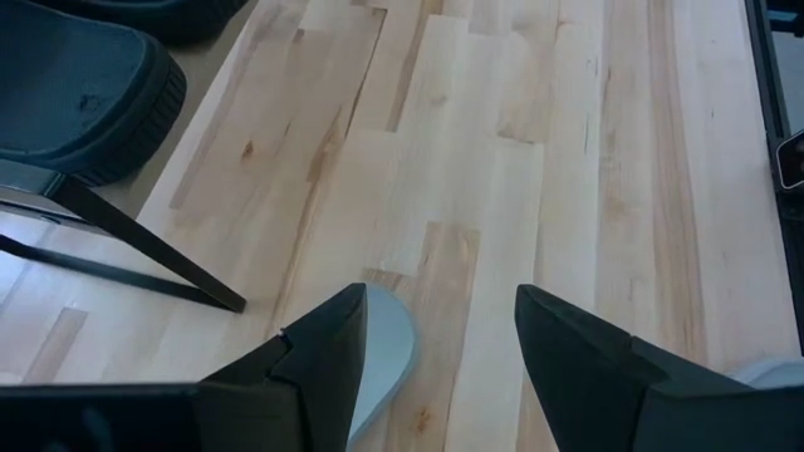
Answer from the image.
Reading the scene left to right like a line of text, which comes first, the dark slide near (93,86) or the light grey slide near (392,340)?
the dark slide
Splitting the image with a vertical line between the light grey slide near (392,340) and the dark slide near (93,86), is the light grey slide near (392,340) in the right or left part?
right
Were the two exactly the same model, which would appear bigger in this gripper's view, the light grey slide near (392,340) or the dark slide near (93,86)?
the dark slide
